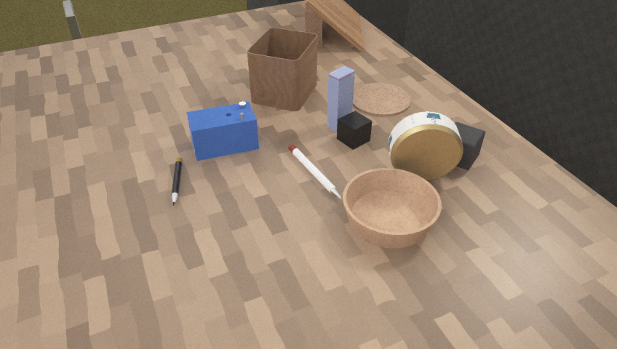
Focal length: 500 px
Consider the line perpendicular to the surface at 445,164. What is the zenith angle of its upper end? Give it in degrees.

90

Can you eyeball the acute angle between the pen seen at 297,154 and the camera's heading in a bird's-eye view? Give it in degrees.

31

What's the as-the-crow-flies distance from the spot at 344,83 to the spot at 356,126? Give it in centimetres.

6

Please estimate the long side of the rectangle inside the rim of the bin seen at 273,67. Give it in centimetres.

9

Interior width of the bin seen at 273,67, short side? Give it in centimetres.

8

